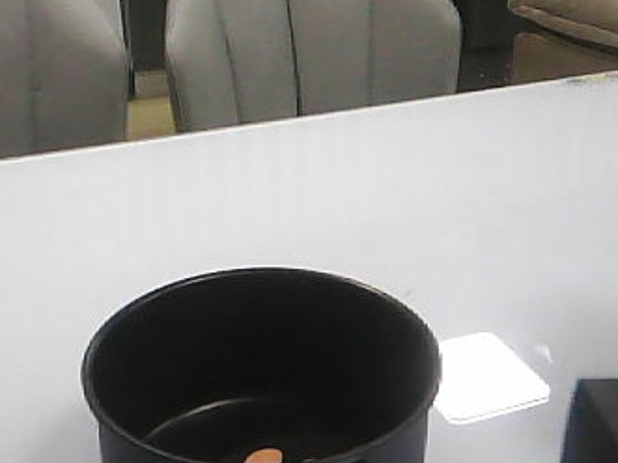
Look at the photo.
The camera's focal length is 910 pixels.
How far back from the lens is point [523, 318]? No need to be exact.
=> 0.6 metres
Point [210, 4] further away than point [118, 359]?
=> yes
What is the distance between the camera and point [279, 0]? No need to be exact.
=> 1.4 metres
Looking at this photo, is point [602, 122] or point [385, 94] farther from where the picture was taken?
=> point [385, 94]
